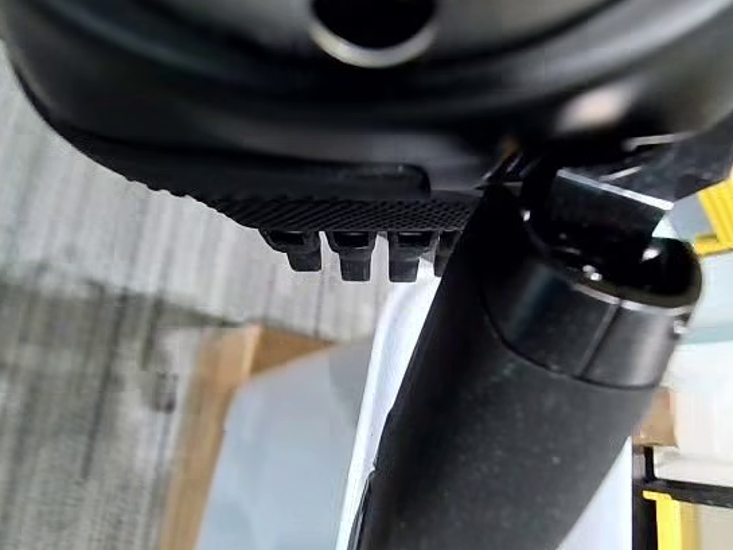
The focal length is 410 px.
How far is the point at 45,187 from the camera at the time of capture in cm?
51.4

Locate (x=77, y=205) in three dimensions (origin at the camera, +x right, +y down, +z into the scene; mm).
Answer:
(-354, -84, 531)

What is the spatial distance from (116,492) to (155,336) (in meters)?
0.196

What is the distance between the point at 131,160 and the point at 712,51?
81 mm

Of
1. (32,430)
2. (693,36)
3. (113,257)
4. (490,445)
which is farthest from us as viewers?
(113,257)

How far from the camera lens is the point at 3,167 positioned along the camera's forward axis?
19.40 inches

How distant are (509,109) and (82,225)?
1.980ft

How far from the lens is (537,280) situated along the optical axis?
63mm

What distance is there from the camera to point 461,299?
0.073 metres

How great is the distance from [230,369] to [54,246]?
250 mm

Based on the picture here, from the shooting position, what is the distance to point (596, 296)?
6.0cm

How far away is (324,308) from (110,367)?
32.9cm

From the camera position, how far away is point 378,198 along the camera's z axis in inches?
2.86

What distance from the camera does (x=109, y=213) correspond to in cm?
54.9

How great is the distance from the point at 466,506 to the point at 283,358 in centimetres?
42.2

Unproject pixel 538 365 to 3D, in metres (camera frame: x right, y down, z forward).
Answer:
(0.029, 0.015, 0.067)

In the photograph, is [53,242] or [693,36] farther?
[53,242]

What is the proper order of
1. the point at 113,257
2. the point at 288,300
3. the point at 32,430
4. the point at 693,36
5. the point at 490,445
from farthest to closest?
the point at 288,300
the point at 113,257
the point at 32,430
the point at 490,445
the point at 693,36

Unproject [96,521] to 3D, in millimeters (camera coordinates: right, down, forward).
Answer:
(-327, 298, 493)

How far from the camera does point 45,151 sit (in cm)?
51.9

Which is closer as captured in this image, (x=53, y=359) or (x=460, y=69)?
(x=460, y=69)

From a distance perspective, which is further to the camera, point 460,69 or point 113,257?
point 113,257

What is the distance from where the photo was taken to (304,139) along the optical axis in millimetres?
62
